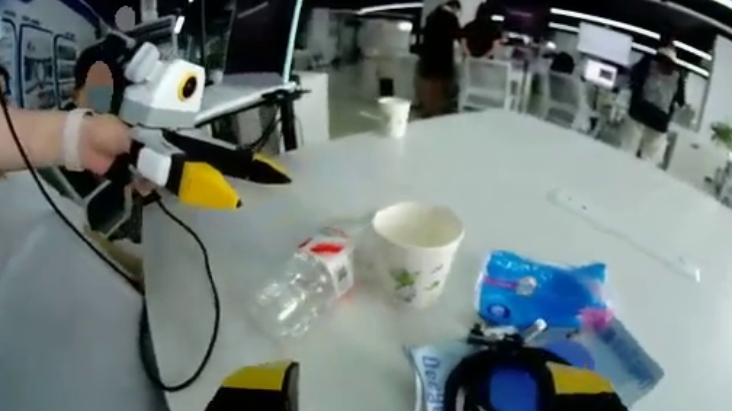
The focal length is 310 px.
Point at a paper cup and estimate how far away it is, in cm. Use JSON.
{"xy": [416, 237], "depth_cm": 28.6}
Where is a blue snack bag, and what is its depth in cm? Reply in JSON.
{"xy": [522, 291], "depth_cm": 27.8}
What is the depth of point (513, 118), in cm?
96.4
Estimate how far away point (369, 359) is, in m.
0.231
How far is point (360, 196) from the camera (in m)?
0.445
